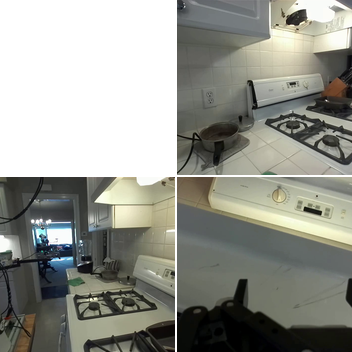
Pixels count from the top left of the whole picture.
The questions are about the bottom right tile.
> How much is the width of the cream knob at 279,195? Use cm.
5.7 centimeters
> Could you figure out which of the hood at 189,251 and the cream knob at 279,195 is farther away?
the cream knob
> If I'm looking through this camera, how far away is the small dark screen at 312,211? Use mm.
725 millimeters
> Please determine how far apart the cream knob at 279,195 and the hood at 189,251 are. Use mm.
598 millimeters
